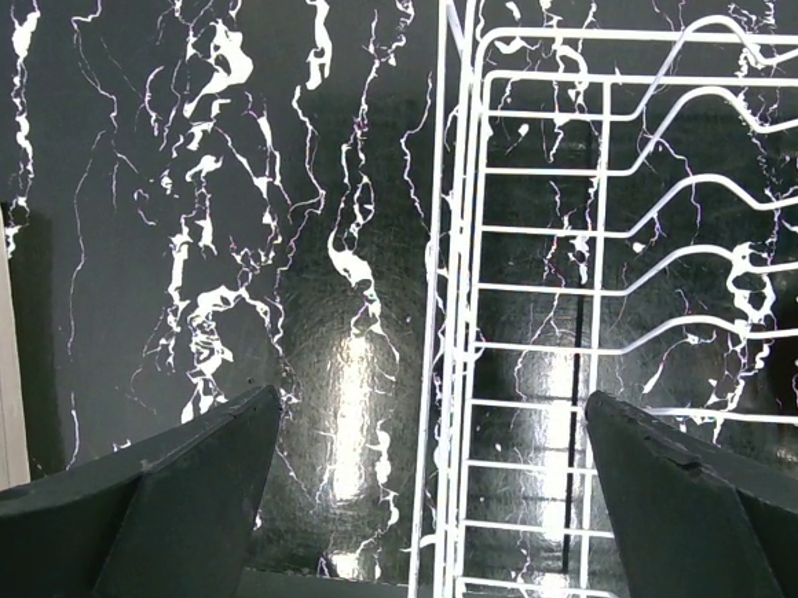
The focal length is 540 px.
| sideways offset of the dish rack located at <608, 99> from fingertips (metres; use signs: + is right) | 0.092 |
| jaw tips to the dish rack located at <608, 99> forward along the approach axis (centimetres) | 20.6 |
